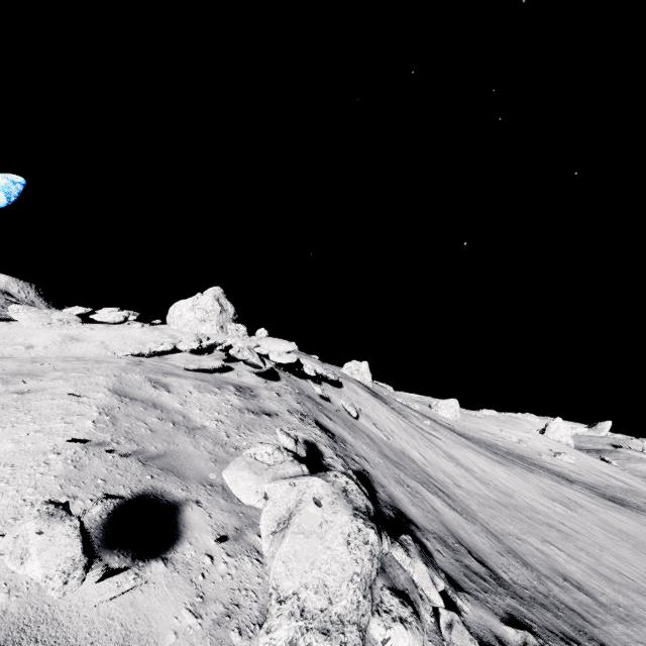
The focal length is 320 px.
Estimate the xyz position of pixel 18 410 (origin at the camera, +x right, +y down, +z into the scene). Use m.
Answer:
(-4.20, 1.21, 4.46)

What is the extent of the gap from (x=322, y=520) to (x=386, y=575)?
0.87 m

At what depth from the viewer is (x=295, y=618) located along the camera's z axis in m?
2.04

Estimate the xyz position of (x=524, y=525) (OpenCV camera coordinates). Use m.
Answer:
(6.48, 6.52, 10.40)

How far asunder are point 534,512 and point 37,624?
15785 millimetres

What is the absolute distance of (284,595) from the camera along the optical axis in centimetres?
218

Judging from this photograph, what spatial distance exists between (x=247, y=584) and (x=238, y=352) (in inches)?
208

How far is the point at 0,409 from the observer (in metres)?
4.46

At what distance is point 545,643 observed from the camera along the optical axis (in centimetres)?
416

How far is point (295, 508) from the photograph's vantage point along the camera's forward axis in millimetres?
2945

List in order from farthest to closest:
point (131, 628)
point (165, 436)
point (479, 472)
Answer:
point (479, 472)
point (165, 436)
point (131, 628)

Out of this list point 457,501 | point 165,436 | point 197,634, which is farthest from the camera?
point 457,501

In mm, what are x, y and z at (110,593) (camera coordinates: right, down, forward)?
(-1534, 1949, 2332)

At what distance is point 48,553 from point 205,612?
4.05 ft

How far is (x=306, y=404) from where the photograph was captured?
27.1ft

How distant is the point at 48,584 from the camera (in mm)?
1936

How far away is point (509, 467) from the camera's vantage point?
18.8m

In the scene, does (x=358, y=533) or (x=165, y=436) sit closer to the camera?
(x=358, y=533)

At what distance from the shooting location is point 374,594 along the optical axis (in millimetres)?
2645

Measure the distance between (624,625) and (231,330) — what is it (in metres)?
15.7

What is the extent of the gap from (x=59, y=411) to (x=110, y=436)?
1033 millimetres

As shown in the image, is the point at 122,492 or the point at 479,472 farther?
the point at 479,472

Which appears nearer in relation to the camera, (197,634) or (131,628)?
(131,628)
